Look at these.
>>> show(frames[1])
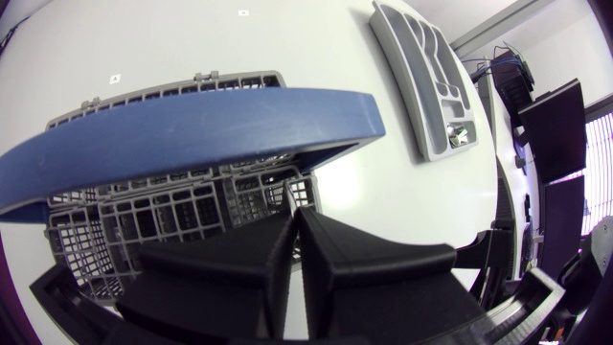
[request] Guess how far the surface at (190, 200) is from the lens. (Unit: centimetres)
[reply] 12.1 cm
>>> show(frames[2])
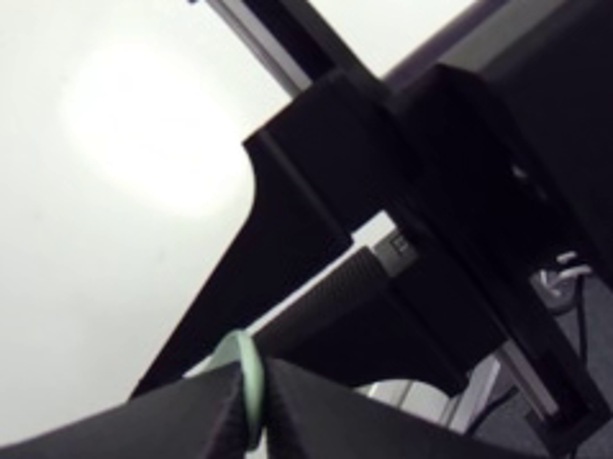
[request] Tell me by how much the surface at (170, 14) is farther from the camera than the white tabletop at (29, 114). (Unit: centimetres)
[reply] 6.8 cm
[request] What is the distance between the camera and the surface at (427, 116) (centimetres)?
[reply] 11.0 cm
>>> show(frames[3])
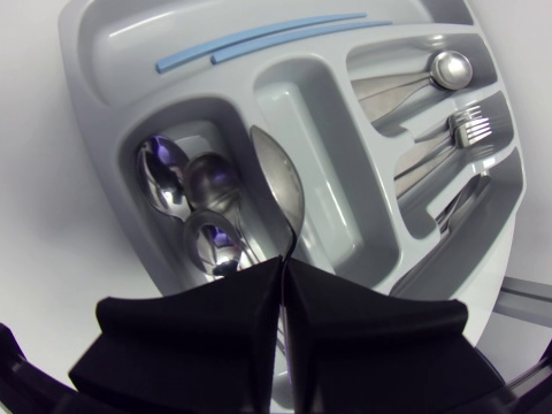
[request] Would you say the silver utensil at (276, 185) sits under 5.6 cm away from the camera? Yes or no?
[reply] No
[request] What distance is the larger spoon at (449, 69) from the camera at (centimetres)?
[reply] 19.9 cm
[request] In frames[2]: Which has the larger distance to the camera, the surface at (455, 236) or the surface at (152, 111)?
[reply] The surface at (152, 111)
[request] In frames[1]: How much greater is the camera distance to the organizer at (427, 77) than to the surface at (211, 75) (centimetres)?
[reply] 23.6 cm
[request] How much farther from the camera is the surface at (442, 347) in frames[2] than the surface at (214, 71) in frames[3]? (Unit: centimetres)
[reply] 2.2 cm
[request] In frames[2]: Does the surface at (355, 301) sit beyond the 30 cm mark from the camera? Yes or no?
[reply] No
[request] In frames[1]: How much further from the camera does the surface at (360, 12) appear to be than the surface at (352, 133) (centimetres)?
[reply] 35.4 cm
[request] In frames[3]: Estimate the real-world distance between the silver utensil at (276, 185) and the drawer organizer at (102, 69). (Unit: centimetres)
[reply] 12.7 cm
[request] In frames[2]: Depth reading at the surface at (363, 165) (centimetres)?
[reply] 11.8 cm
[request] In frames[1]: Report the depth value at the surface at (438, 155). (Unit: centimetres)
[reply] 36.7 cm
